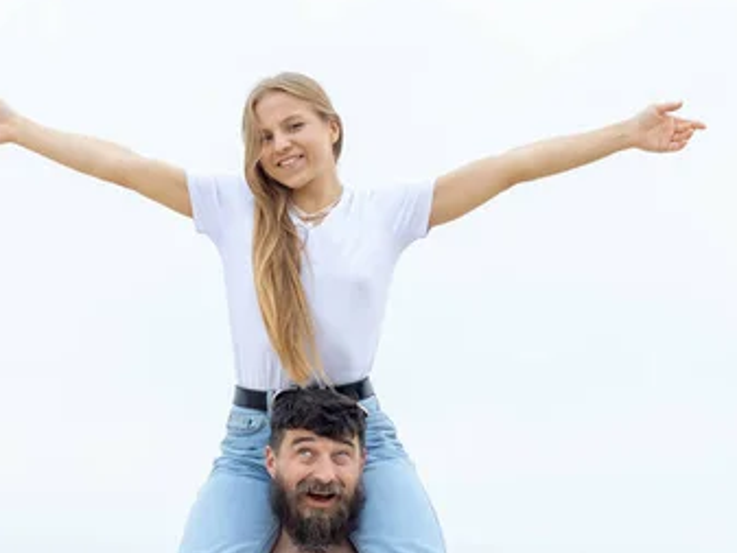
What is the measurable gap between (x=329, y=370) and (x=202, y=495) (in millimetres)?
826

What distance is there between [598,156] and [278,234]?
1516mm

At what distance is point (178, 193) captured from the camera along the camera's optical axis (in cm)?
956

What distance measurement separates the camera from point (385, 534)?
30.0 ft

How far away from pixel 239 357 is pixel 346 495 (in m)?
0.83

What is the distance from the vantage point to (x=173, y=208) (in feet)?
31.6

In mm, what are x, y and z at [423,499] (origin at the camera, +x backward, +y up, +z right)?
(-9263, -1023, 250)

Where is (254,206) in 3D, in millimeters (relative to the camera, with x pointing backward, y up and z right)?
(-9384, 326, -530)

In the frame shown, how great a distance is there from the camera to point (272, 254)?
359 inches

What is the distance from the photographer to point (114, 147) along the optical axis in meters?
9.58

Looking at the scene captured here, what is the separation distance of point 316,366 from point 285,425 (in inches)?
12.7

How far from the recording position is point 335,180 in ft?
31.1

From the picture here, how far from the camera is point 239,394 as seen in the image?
9.34m

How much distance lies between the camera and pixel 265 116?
917cm

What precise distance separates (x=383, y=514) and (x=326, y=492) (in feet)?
1.02

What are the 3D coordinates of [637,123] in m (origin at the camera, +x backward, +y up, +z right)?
(-9.35, 0.71, 1.24)

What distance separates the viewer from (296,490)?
904cm

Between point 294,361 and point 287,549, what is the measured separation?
94cm
